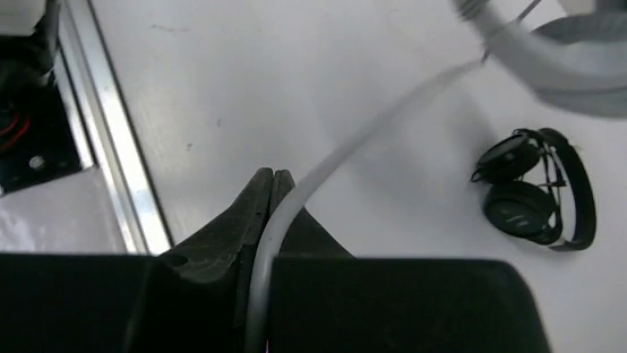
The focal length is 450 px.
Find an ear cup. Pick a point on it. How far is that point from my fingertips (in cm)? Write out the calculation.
Where the fingertips would meet: at (273, 179), depth ≈ 14.9 cm
Ear cup: at (515, 207), depth ≈ 48.9 cm
Forward = object depth - fingertip depth = 48.9 - 14.9 = 34.0 cm
Right of the fingertips ≈ 25.5 cm
Down from the fingertips ≈ 7.5 cm
Straight-line distance = √(forward² + right² + down²) = √(34.0² + 25.5² + 7.5²) = 43.2 cm
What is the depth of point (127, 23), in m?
0.491
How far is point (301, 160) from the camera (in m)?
0.490
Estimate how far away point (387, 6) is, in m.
0.614
